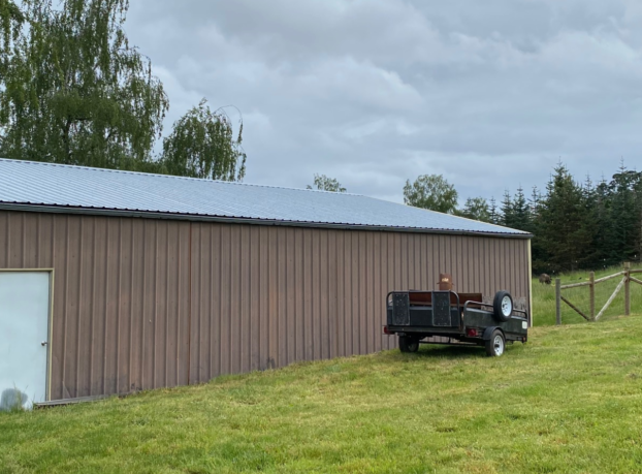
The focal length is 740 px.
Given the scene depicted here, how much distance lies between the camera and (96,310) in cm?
1109

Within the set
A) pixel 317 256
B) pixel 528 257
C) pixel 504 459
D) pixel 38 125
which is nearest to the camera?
pixel 504 459

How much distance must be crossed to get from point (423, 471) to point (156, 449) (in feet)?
8.84

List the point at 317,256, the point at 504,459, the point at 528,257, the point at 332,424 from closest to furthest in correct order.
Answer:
the point at 504,459, the point at 332,424, the point at 317,256, the point at 528,257

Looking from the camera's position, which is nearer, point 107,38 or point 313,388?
point 313,388

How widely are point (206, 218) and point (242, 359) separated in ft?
8.51

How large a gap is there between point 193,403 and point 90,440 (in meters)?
2.18

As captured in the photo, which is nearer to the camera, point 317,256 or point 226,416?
point 226,416

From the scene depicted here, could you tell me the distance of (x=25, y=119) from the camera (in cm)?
2604

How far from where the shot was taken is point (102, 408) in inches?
386

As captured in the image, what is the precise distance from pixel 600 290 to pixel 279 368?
63.8ft

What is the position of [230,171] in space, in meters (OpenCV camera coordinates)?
(-3.92, -2.81, 31.55)

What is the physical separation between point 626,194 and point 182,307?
4627 centimetres

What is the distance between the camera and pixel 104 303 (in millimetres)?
11187

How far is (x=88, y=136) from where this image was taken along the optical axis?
26.7 meters

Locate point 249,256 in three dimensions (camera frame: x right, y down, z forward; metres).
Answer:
(-1.31, 0.35, 13.35)

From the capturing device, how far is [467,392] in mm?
9491

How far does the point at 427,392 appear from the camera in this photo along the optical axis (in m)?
9.77

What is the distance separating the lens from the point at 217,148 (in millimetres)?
31051

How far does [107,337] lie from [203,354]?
1.89m

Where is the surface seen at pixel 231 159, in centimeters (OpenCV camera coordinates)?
(-387, -335, 3150)

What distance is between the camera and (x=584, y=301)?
24833mm

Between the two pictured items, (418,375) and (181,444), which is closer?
(181,444)
